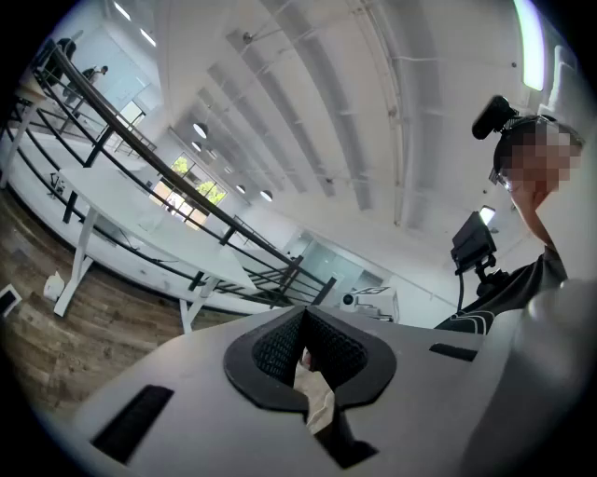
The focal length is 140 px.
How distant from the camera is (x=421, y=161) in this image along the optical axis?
209.1cm

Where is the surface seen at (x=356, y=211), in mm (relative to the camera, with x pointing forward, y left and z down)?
(4995, -2048, -1020)

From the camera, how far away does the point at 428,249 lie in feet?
10.82

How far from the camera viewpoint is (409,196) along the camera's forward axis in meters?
2.77

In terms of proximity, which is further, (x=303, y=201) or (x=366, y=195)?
(x=303, y=201)

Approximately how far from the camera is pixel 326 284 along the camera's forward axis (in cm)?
414.8

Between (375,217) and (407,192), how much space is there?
1.86 metres

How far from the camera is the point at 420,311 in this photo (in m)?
3.04

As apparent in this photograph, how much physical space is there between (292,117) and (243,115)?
6.311 ft

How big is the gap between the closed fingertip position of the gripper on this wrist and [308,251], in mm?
6924

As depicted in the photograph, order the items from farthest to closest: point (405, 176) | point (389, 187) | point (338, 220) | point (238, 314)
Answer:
point (338, 220) → point (389, 187) → point (405, 176) → point (238, 314)

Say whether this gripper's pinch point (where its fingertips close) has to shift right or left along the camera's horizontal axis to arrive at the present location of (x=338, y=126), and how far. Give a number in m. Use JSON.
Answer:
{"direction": "right", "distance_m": 0.823}

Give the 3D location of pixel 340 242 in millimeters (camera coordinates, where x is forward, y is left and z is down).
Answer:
(4761, -1323, 148)

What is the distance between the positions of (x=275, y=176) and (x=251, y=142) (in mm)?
1967

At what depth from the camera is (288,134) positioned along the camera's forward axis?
4.01 m

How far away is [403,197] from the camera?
2931 mm

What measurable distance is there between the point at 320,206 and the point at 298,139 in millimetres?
2800

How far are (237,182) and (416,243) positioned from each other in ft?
28.98

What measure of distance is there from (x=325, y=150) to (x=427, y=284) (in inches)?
189.77

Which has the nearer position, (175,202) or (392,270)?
(392,270)

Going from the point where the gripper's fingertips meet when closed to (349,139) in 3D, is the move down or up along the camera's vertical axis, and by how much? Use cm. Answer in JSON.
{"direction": "up", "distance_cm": 249.1}

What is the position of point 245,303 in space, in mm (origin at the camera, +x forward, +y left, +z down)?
(2337, 1013, 1183)

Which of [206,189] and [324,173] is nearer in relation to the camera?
[324,173]

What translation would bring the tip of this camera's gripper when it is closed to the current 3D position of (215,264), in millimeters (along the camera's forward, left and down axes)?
(804, 621, 131)

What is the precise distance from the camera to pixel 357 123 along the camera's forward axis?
2.47 metres

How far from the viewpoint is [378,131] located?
2.33 meters

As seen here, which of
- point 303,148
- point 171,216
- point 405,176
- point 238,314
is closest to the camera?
point 171,216
